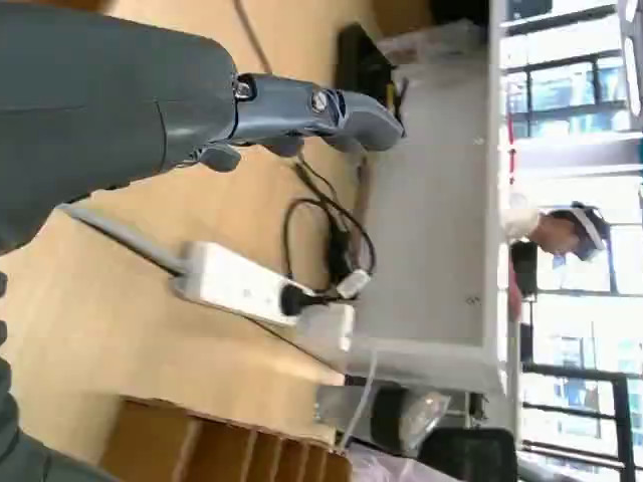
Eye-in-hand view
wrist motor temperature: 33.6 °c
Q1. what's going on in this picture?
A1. a dark grey robot hand reaches over a light wood surface with a white power strip, black cables and a divided cardboard box, while a person and big windows show sideways in the background.

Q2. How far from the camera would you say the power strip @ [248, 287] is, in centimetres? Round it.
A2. 37 centimeters

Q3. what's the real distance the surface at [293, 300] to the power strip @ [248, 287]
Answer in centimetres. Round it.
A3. 7 centimeters

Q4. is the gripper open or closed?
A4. can't tell for sure from this view

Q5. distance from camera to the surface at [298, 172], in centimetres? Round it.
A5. 50 centimeters

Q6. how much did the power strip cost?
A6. i can't tell its price from a photo.

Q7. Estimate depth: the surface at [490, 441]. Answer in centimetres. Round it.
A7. 78 centimeters

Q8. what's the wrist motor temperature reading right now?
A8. the wrist motor is reading 33.6 °c.

